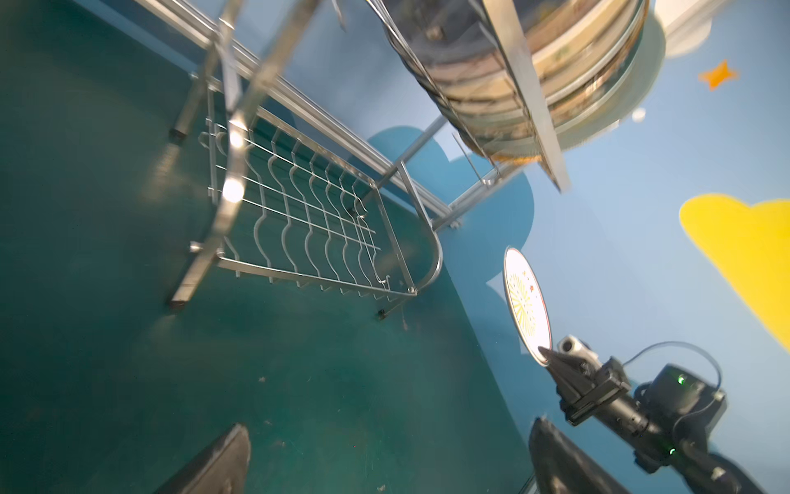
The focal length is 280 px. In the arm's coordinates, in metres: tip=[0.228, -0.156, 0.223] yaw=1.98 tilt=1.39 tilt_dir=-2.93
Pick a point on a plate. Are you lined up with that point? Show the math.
Plate: pixel (526, 305)
Spot straight below the gripper: below the image
Gap right in the image ≈ 0.319 m
Gap up in the image ≈ 0.244 m
Image right, in the arm's axes = (cos(yaw), sin(yaw)) = (cos(1.98), sin(1.98)) = (-0.398, 0.917)
Image up, in the arm's axes = (-sin(yaw), cos(yaw)) = (-0.917, -0.398)
Move = gap right · image right + gap up · image up = 0.319 · (-0.398, 0.917) + 0.244 · (-0.917, -0.398) = (-0.351, 0.195) m
Goal = tip + move = (0.228, -0.156) + (-0.351, 0.195) = (-0.123, 0.039) m
Distance to move = √((-0.351)² + 0.195²) = 0.402 m
Lined up (within 0.02 m)? 0.402 ≥ 0.02, so no
